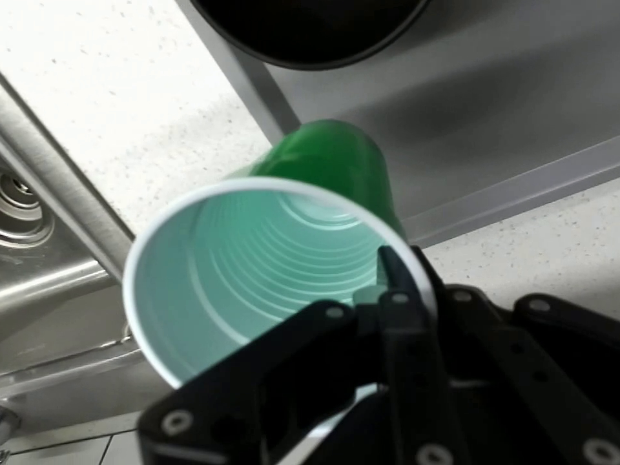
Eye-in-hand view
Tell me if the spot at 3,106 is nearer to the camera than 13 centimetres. No.
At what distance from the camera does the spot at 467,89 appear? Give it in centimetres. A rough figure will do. 29 centimetres.
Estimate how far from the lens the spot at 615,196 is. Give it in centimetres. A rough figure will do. 33 centimetres.
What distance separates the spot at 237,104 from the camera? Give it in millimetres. 306 millimetres.
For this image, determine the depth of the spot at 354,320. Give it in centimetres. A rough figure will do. 12 centimetres.
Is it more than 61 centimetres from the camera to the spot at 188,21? No.
